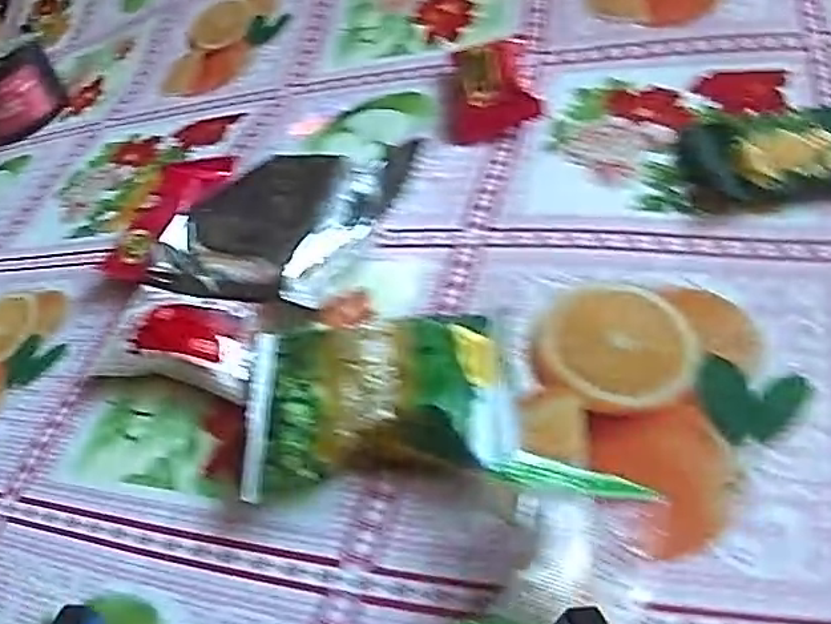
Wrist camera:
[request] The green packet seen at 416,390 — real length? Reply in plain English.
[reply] Around 6.6cm long.
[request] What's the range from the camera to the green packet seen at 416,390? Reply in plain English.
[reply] Roughly 19.4cm from the viewpoint.
